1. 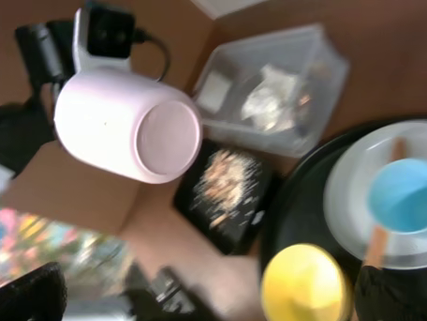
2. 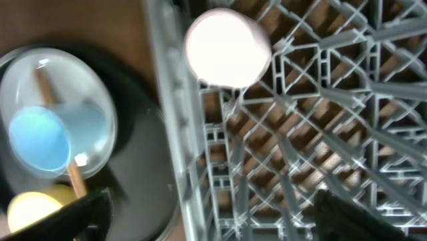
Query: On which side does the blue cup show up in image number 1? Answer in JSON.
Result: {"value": "right"}
